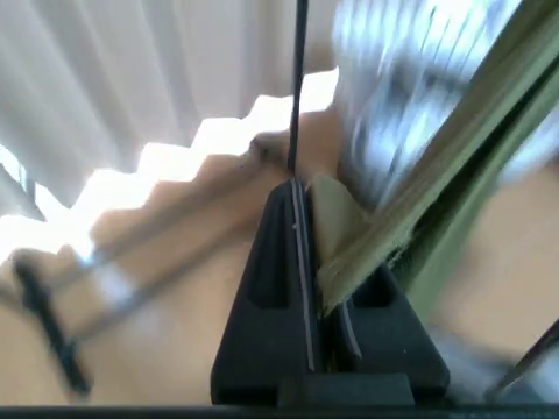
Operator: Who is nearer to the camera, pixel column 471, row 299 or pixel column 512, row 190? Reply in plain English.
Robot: Should be pixel column 471, row 299.
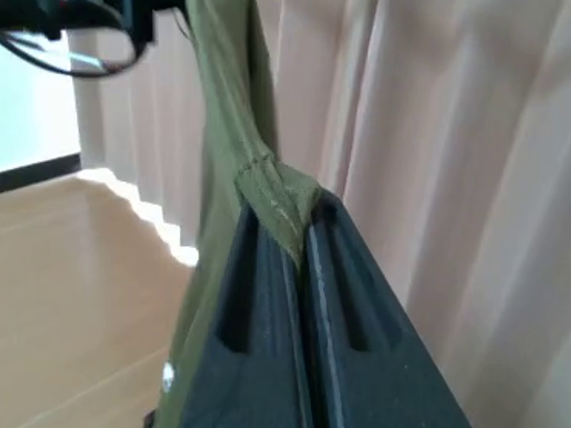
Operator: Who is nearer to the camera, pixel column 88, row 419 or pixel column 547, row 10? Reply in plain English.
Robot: Should be pixel column 547, row 10.
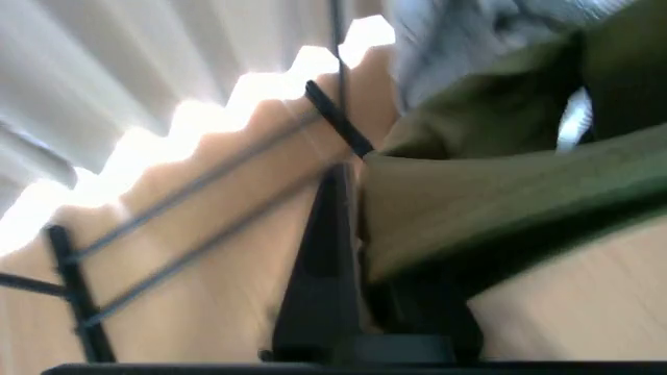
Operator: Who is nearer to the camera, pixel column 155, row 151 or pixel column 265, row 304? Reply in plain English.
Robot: Should be pixel column 265, row 304.
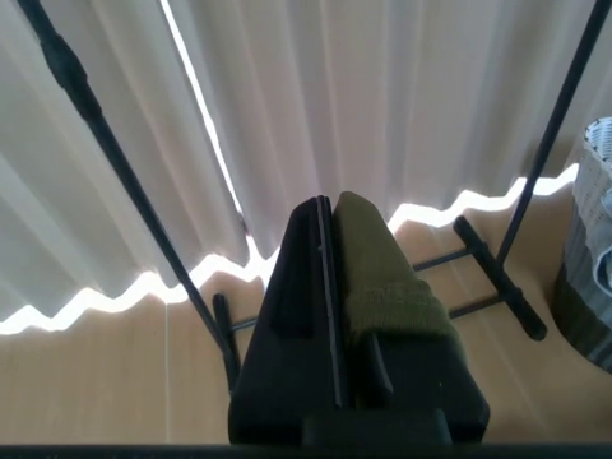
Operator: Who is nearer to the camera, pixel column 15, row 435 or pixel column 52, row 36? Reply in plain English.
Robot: Should be pixel column 52, row 36.
